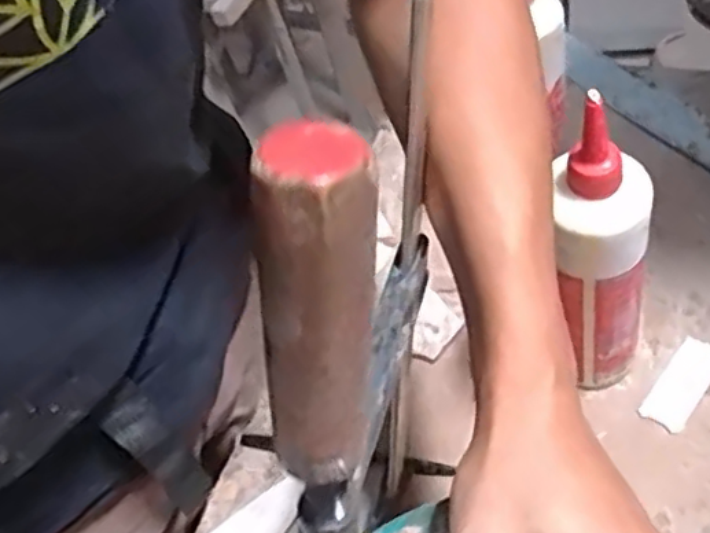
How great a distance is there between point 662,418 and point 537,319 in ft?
0.818

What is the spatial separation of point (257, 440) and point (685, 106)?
1.523 ft

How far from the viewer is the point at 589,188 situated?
39.7 cm

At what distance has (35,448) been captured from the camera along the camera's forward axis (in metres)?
0.380

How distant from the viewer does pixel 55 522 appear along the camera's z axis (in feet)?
1.443

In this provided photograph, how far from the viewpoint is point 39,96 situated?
27.1cm

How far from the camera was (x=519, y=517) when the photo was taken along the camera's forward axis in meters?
0.267

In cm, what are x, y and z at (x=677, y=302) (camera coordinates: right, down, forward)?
(24.9, 2.8, 55.1)

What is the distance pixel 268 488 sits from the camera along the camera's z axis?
1.803 feet

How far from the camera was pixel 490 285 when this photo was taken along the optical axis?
12.35 inches

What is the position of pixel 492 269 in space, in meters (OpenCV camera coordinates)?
(0.058, 0.001, 0.313)

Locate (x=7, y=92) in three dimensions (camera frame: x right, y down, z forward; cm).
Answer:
(-9.7, -5.1, 26.0)

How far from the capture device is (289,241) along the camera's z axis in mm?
181

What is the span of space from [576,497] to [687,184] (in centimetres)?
42.9

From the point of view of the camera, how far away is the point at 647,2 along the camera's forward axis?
1430mm
